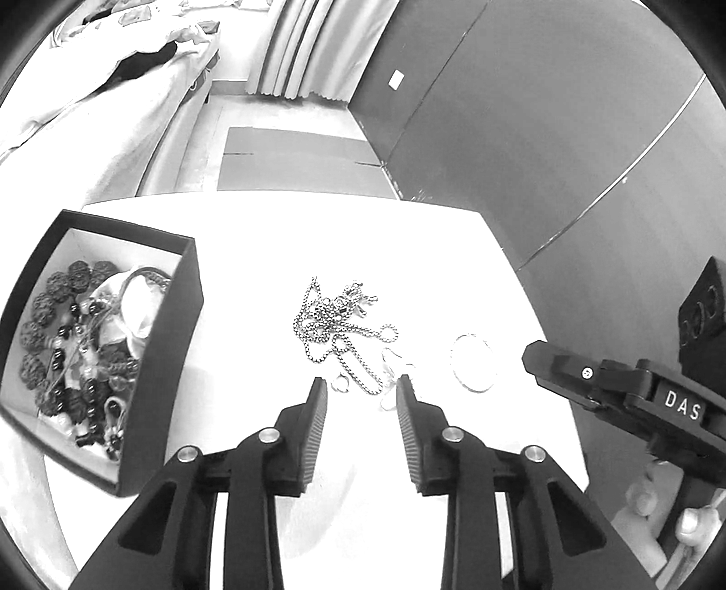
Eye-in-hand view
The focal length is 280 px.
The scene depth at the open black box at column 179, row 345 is 12cm.
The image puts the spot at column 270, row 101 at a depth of 117cm.
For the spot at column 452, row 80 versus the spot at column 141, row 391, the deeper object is the spot at column 452, row 80.
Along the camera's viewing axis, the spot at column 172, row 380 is 12cm out.
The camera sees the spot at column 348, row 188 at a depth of 98cm.
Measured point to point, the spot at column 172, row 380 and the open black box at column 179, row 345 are 2cm apart.
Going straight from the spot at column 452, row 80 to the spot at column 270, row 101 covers 102cm.
